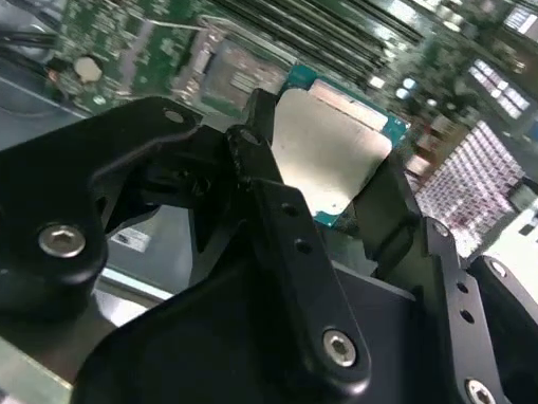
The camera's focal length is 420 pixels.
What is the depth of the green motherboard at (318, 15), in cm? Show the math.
Physical size ≈ 33.0 cm
Opposite edges: (65, 15), (506, 15)
Size in pixels = 506 - 65 = 441 px
Depth = focal length * physical size / size in pixels = 420 * 33.0 / 441 = 31.4 cm
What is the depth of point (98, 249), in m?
0.064
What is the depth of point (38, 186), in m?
0.068
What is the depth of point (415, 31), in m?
0.310
